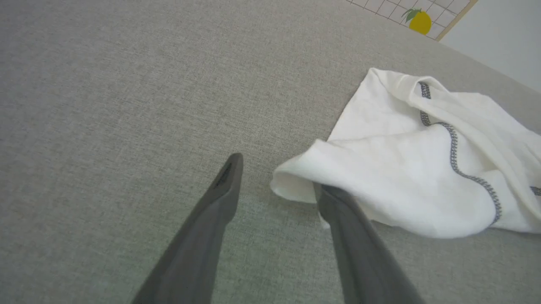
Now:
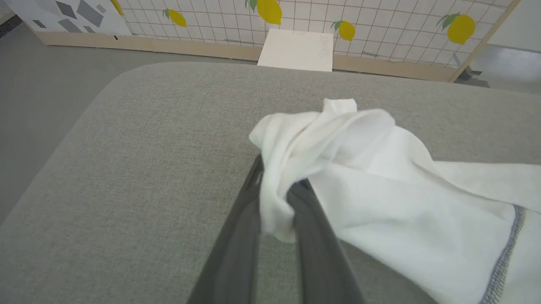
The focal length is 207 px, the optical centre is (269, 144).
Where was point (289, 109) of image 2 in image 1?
out of view
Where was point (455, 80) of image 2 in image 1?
hidden
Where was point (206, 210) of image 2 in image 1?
[190, 11]
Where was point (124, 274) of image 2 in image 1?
[112, 28]
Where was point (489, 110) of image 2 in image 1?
[414, 34]
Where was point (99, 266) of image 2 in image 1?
[88, 21]
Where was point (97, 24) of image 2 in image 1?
out of view
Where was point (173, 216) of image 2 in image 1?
[161, 9]
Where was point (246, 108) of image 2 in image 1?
out of view
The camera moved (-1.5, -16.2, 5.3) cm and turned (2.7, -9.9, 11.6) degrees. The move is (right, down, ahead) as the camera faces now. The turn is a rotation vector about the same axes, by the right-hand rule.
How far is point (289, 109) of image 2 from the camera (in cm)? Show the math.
Match in image 1: out of view, so can't triangulate
Estimated depth ≈ 22.3 cm
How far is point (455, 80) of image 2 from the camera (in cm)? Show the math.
Match in image 1: hidden, so can't triangulate
Estimated depth ≈ 74.5 cm
